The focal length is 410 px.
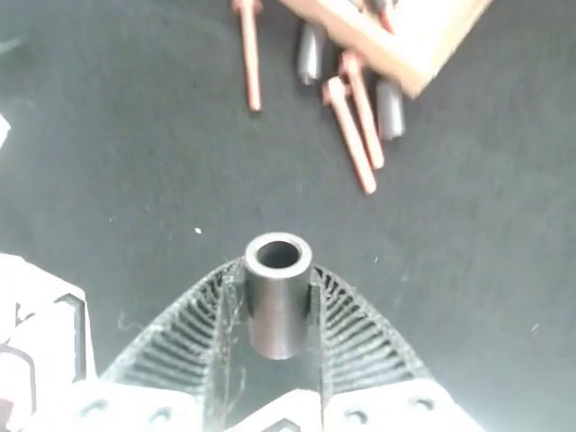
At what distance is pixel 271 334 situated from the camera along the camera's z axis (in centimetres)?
12.3

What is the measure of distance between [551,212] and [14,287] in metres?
0.371

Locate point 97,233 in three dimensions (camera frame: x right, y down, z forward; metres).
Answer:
(-0.130, 0.017, 0.287)

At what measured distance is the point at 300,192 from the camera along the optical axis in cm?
28.2

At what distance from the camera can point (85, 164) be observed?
289mm

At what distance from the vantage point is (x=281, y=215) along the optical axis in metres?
0.282

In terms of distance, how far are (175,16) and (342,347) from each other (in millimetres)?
275

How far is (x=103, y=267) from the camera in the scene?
0.940ft

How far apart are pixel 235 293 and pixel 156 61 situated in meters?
0.230

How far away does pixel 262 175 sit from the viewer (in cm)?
28.3

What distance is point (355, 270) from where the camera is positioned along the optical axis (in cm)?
27.8

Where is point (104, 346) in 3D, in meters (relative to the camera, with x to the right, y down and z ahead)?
(-0.124, 0.096, 0.286)

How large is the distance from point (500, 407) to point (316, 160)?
7.97 inches

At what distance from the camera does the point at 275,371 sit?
10.94 inches

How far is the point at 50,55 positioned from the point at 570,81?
14.27 inches

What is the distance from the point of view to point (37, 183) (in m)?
0.292

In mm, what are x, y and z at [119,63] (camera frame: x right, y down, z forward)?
(-117, -104, 291)

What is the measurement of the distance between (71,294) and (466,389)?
275 millimetres
